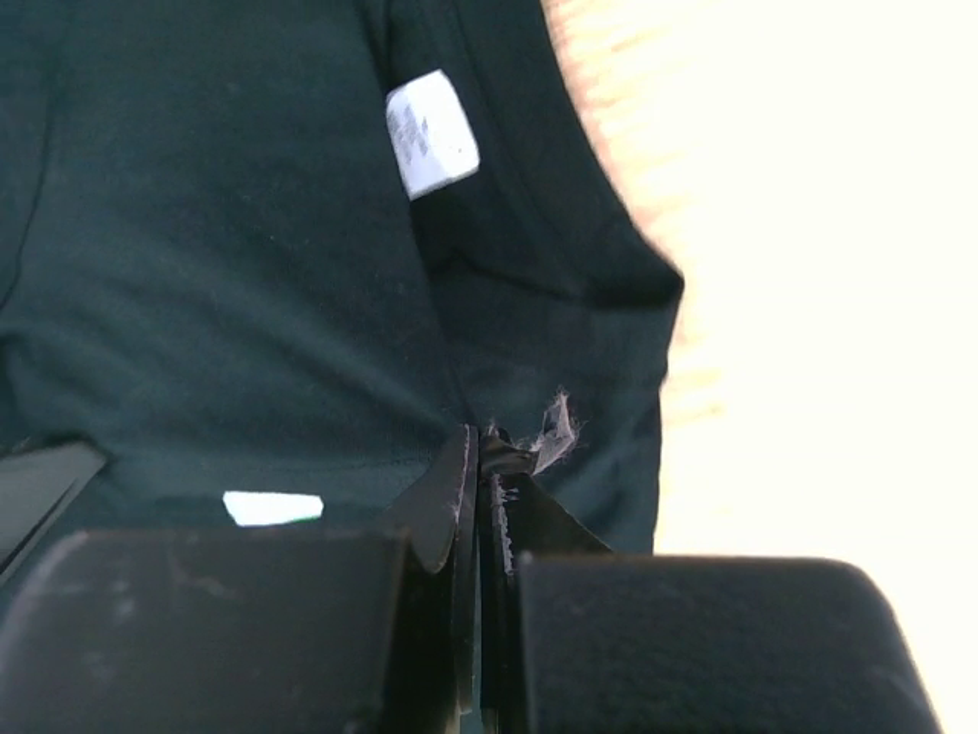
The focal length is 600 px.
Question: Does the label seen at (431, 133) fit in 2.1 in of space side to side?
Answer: Yes

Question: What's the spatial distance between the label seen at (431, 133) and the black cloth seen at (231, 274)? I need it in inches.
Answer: About 3.5 in

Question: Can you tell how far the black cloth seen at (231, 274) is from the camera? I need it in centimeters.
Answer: About 21.1 cm

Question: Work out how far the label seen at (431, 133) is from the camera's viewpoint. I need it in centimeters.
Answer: About 18.3 cm

